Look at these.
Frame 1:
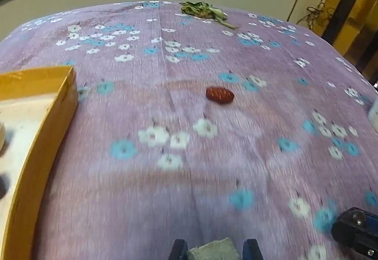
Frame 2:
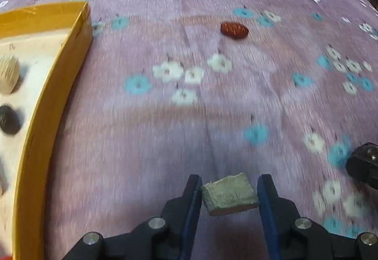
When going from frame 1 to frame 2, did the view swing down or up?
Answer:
down
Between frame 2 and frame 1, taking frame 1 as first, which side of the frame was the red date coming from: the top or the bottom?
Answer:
the bottom
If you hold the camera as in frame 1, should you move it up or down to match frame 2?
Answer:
down
